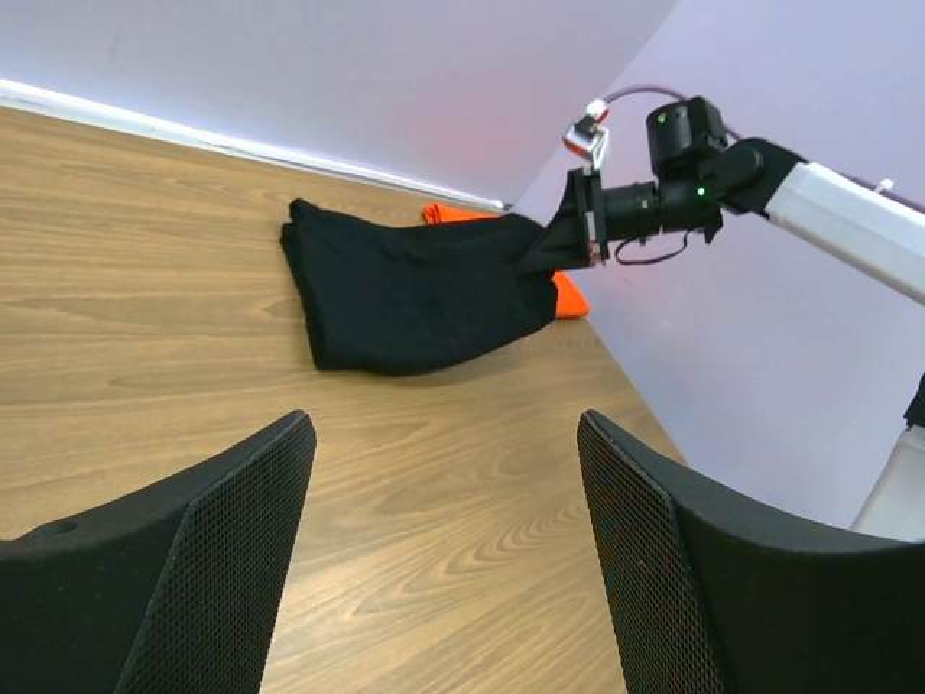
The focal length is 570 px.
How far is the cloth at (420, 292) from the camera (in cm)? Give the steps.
Real size: about 27.8 cm
Edges: (297, 284), (555, 301)
Apparent size = sqrt((555 - 297)^2 + (301 - 284)^2) = 259 px
Depth = focal length * real size / apparent size = 570 * 27.8 / 259 = 61.2 cm
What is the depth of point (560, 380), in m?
0.76
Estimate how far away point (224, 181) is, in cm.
61.3
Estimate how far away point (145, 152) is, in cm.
56.8
